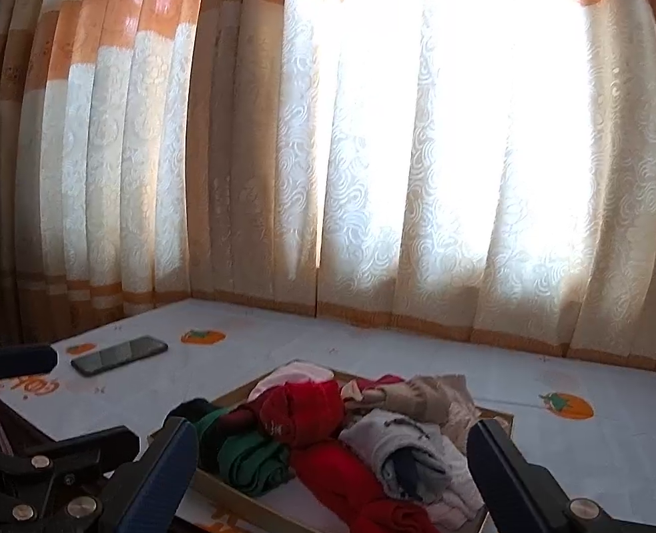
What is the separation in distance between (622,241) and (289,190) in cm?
60.3

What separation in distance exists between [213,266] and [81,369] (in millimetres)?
427

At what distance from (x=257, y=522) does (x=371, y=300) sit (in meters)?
0.537

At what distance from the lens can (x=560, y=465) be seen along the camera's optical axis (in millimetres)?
336

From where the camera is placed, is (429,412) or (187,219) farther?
(187,219)

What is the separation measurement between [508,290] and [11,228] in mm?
1591

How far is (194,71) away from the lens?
79.7 cm

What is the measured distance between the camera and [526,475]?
82 millimetres

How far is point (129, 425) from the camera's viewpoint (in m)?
0.395

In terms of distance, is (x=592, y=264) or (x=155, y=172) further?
(x=155, y=172)

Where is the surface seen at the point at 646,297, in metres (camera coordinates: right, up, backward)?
(0.535, -0.035, -0.537)

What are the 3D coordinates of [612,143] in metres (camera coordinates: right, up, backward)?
(0.461, 0.217, -0.533)

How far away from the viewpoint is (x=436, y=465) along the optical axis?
25.1cm

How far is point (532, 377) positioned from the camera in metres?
0.555

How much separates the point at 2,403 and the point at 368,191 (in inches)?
26.53

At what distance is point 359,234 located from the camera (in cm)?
74.4

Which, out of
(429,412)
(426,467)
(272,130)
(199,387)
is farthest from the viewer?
(272,130)

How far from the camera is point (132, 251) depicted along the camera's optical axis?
0.920 m

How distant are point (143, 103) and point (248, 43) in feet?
0.989

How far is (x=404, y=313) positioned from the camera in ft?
2.456

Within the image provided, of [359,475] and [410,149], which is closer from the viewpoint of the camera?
[359,475]

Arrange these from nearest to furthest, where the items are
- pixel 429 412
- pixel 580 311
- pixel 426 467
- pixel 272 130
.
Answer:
pixel 426 467 < pixel 429 412 < pixel 580 311 < pixel 272 130

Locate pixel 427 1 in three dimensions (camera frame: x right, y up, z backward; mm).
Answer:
(171, 474, -601)
